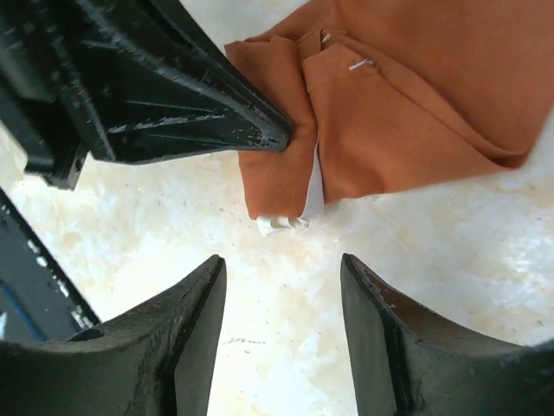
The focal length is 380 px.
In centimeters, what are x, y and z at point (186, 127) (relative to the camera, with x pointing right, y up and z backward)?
(-4.0, 3.6, -17.0)

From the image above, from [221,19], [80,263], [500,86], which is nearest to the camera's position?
[500,86]

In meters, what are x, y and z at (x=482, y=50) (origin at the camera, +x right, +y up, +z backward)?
(0.087, 0.067, -0.154)

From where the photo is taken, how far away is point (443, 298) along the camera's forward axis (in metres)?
0.181

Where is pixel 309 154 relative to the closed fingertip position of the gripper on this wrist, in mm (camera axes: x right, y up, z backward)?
(13, 47, -32)

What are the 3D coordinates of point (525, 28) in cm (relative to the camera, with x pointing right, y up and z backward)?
(10.0, 7.3, -14.5)

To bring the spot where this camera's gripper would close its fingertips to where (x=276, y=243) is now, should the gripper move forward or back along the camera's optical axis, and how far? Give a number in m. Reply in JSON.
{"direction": "forward", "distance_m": 0.071}

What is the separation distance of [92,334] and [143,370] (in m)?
0.019

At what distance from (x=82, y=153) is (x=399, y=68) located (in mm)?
143

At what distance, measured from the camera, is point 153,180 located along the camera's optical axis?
257 mm

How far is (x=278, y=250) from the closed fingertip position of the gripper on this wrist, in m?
0.071

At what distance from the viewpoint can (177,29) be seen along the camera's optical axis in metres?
0.139

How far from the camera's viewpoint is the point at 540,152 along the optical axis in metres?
0.155

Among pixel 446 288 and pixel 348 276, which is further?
pixel 446 288

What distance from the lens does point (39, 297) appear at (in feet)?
1.091

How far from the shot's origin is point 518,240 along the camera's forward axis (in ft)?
0.535

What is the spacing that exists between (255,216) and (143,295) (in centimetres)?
13.7

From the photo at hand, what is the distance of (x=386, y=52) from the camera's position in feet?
0.562

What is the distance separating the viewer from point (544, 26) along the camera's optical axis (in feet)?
0.468

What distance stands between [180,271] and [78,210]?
0.106 metres

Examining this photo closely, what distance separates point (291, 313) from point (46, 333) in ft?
0.796

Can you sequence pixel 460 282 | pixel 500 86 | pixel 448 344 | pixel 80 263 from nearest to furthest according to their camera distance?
1. pixel 448 344
2. pixel 500 86
3. pixel 460 282
4. pixel 80 263

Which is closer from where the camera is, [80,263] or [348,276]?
[348,276]

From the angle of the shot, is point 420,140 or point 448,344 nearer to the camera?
point 448,344

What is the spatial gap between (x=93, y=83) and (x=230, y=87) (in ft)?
0.167

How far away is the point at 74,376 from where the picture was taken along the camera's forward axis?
1.85 inches

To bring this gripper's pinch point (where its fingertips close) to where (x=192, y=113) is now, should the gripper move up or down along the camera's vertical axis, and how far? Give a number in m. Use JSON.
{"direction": "up", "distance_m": 0.061}
